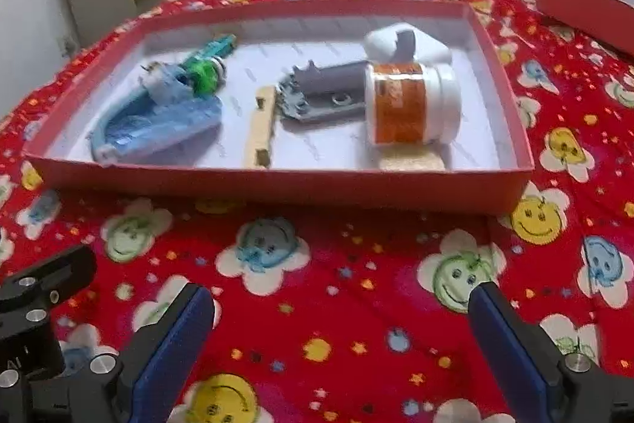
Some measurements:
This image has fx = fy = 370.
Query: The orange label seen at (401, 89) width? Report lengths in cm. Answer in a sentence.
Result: For the orange label seen at (401, 89), the width is 2.3 centimeters.
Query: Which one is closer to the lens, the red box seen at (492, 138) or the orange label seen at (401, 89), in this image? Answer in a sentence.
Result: Looking at the red box seen at (492, 138) and the orange label seen at (401, 89), what sits nearer the lens is the orange label.
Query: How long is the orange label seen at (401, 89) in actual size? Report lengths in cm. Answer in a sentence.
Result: In the real world, the longest dimension of the orange label seen at (401, 89) is about 3.7 centimeters.
